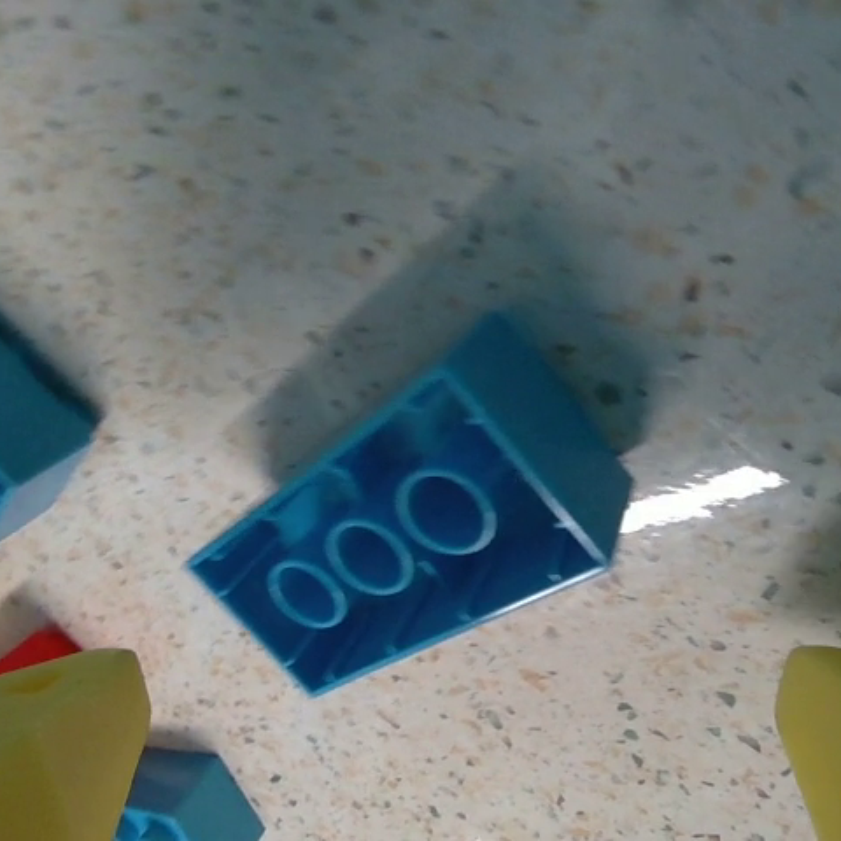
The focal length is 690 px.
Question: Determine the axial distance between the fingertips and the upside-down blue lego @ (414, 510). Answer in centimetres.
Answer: Roughly 0.9 centimetres ahead of the tips.

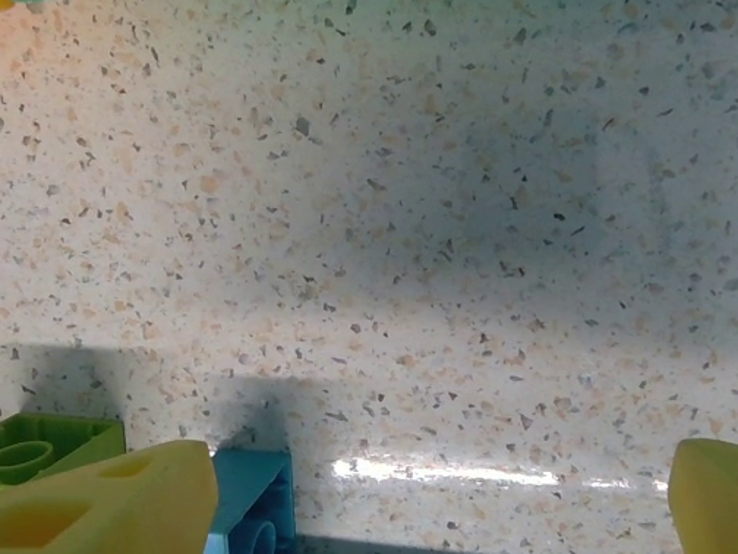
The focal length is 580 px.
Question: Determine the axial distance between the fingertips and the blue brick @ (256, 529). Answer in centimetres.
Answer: Roughly 1.8 centimetres ahead of the tips.

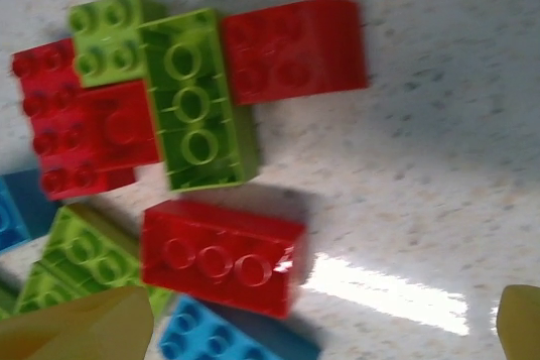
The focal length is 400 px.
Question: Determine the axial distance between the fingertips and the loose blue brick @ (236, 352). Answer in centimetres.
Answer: Roughly 4.1 centimetres ahead of the tips.

